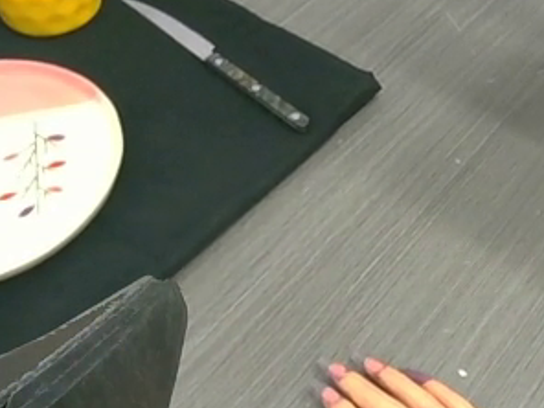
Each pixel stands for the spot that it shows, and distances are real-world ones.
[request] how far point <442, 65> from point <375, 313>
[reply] 24.5 centimetres.
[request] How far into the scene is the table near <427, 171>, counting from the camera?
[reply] 52.7 centimetres.
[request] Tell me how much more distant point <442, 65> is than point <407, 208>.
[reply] 8.8 centimetres.
